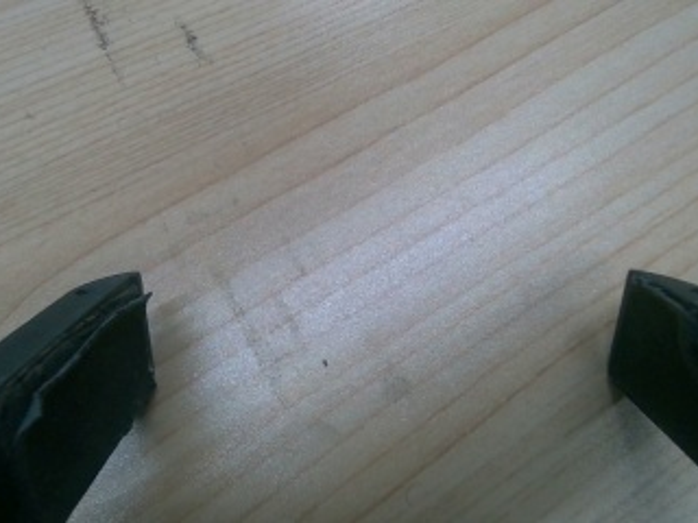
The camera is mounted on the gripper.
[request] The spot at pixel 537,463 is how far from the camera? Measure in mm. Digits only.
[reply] 94
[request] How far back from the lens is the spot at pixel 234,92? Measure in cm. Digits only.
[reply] 11.8
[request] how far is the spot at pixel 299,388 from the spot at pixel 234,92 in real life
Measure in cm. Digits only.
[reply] 7.5
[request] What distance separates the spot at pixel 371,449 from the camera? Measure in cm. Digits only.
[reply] 9.3
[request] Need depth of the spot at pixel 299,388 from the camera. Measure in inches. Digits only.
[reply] 3.8
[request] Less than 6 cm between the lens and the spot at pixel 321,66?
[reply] No
